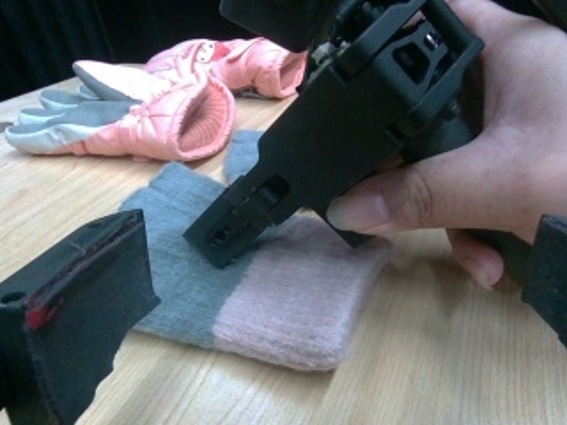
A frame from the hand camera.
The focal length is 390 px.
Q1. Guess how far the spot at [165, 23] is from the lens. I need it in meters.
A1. 1.076

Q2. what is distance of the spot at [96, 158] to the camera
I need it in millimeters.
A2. 322

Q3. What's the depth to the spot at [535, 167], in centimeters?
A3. 11.0

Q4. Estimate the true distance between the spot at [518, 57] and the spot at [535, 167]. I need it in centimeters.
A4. 4.1

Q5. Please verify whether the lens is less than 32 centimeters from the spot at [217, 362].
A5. Yes

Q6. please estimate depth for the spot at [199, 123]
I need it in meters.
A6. 0.300

